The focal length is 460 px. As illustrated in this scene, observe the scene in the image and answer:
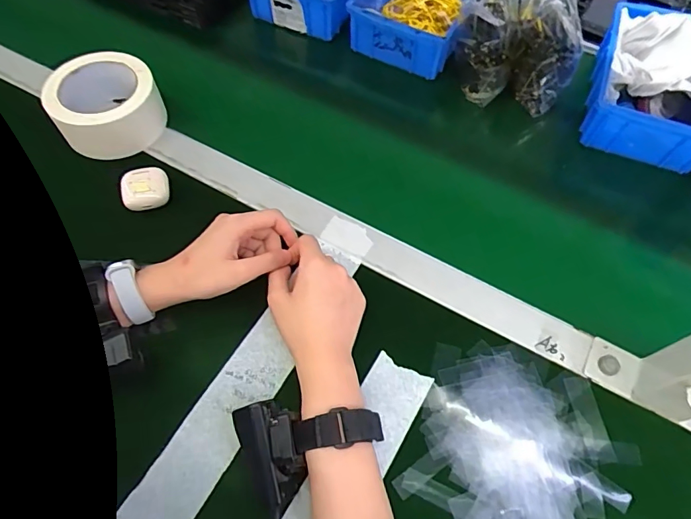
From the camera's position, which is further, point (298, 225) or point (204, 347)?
point (298, 225)

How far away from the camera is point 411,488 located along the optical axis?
0.359 m

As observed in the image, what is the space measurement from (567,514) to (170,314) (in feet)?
1.207

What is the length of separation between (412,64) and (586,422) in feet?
1.504

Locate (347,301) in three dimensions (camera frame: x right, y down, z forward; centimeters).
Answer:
(0.1, 3.6, 39.3)

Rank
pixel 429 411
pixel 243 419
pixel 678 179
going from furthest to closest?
pixel 678 179 → pixel 429 411 → pixel 243 419

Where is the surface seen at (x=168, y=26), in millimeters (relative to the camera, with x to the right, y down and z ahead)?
(-249, -328, 647)

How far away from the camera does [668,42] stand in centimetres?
55.1

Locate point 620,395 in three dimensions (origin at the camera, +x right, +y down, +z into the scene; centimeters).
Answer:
(23.8, 11.8, 39.8)

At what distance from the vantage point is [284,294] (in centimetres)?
39.5

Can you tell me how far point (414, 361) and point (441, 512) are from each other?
0.118 m

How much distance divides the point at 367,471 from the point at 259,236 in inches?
9.01

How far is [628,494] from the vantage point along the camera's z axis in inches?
14.11

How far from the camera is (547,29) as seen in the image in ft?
1.814

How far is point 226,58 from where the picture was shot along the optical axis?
668 millimetres

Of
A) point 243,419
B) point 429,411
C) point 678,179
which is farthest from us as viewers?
point 678,179

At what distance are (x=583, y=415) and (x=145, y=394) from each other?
37.5 centimetres

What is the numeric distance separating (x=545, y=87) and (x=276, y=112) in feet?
1.390

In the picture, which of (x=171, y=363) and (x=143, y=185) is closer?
(x=171, y=363)

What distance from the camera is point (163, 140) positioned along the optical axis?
526 mm

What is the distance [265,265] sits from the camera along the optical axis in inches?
16.28

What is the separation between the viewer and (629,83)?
54.3cm

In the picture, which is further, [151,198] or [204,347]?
[151,198]
